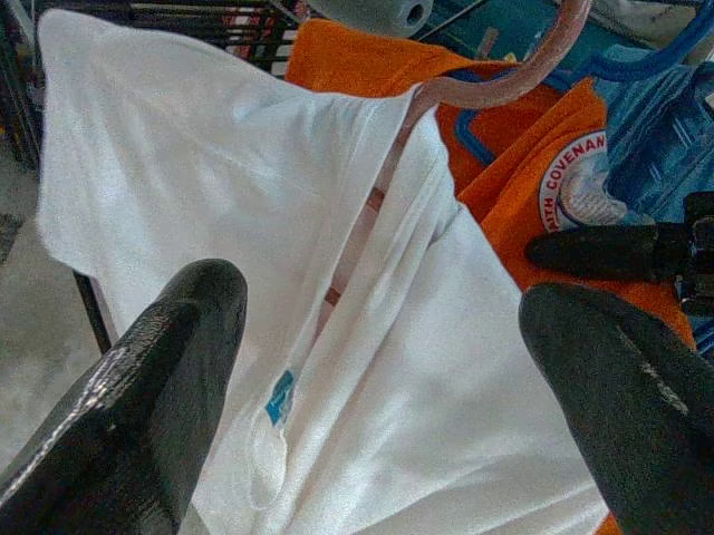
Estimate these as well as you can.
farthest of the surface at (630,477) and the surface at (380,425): The surface at (380,425).
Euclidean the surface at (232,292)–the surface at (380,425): 13.8 cm.
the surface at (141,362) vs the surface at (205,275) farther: The surface at (205,275).
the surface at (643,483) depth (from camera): 6.7 cm.
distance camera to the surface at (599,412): 7.7 cm.
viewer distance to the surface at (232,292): 9.4 cm.
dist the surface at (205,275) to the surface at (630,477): 8.0 cm.
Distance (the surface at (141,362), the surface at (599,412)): 7.3 cm.
